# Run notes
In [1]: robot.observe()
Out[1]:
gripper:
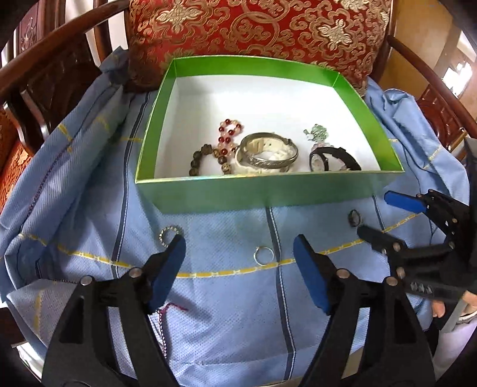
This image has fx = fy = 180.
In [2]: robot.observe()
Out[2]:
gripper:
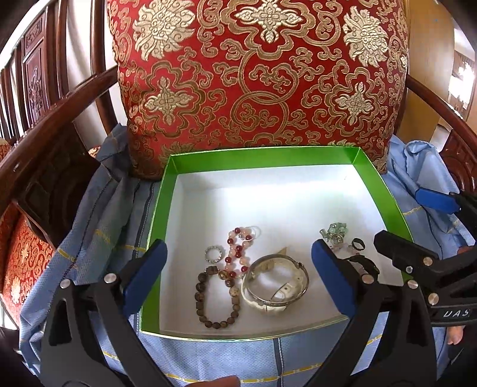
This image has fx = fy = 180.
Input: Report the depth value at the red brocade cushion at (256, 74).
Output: I'd say 6.3 in.
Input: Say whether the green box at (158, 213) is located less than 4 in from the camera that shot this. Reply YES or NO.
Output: NO
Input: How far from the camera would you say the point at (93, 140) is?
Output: The depth is 15.2 in.
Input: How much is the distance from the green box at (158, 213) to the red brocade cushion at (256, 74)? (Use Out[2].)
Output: About 6.9 in, straight-line.
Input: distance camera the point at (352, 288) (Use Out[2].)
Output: The depth is 2.4 in.
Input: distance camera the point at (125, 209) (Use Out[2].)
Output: Roughly 9.0 in from the viewpoint.
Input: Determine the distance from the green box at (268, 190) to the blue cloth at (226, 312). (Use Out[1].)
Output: Roughly 4.7 in in a straight line.
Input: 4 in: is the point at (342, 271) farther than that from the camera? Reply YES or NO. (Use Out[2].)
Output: NO
